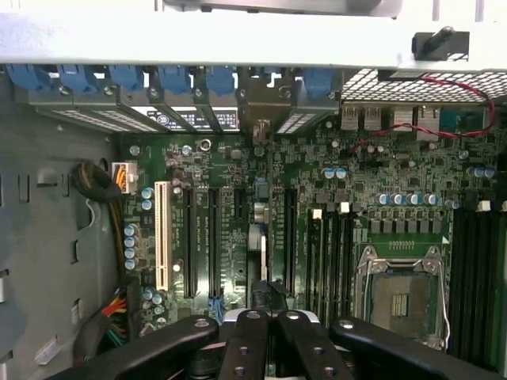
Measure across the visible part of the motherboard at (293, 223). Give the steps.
True size ~ 27.5 cm
Opposite edges: (124, 213), (452, 233)
Apparent size = sqrt((452 - 124)**2 + (233 - 213)**2) = 329 px
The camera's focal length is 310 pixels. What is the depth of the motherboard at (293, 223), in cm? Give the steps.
Depth = focal length * true size / apparent size = 310 * 27.5 / 329 = 25.9 cm
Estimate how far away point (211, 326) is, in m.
0.098
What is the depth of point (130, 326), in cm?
23.6
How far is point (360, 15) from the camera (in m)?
0.266
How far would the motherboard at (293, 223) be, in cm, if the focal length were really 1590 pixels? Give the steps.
Depth = focal length * true size / apparent size = 1590 * 27.5 / 329 = 132.9 cm
